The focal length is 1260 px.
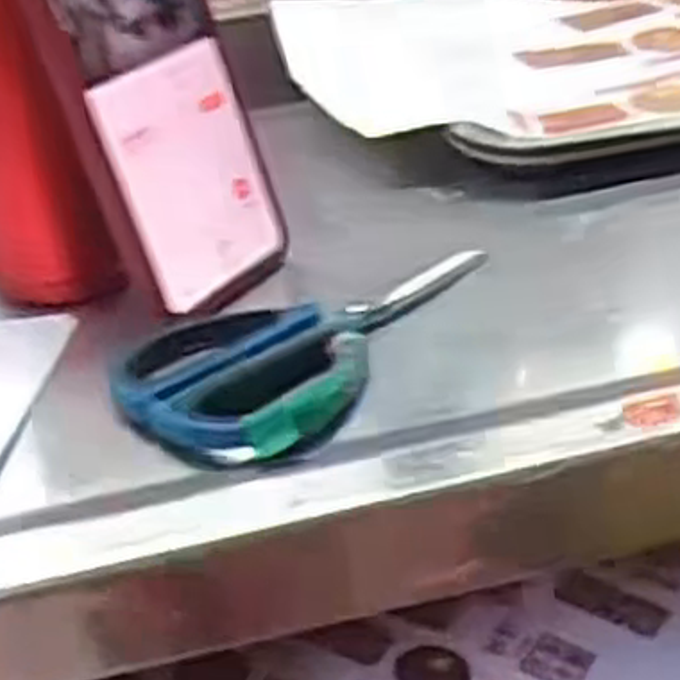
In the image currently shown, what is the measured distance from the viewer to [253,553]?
0.373 m

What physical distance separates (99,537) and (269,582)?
0.053 meters

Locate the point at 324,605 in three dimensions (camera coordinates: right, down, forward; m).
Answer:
(-0.005, 0.083, 0.388)

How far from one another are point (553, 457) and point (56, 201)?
0.764 ft

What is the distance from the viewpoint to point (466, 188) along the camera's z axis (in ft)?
1.920

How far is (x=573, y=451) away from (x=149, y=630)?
0.462 ft

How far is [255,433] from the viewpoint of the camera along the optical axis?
0.406 meters

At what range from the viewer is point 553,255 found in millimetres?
548

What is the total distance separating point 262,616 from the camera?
38.5cm

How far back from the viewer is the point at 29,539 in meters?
0.380

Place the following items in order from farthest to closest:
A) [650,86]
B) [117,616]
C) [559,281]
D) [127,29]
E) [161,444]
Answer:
1. [650,86]
2. [559,281]
3. [127,29]
4. [161,444]
5. [117,616]

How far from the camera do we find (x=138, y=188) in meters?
0.479

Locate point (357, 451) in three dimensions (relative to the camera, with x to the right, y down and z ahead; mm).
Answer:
(5, 36, 399)

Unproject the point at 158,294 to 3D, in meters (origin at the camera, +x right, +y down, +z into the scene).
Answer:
(-0.070, -0.017, 0.490)

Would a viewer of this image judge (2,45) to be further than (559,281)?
No

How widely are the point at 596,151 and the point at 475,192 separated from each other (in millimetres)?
57

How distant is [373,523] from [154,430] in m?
0.089

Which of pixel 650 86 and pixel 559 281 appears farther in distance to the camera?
pixel 650 86

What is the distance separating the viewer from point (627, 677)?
64.1cm

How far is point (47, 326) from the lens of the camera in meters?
0.519

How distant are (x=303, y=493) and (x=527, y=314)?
8.55 inches

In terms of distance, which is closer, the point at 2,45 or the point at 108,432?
the point at 108,432

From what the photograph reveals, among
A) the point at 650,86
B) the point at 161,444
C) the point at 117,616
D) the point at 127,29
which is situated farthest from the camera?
the point at 650,86
